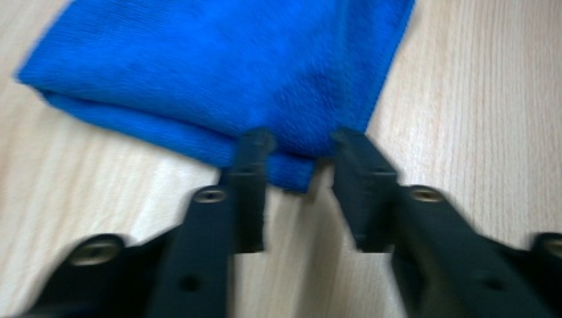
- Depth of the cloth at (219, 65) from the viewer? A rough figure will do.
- About 12 centimeters from the camera.
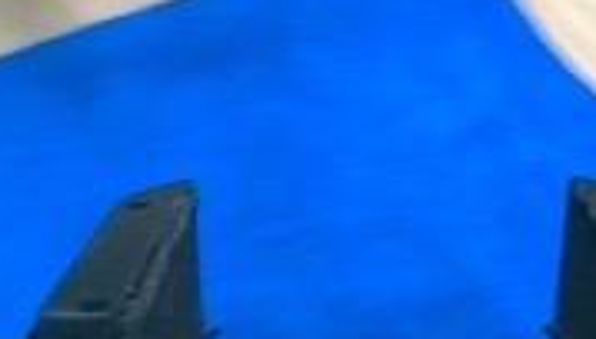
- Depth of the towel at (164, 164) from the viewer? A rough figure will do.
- About 22 centimeters from the camera.
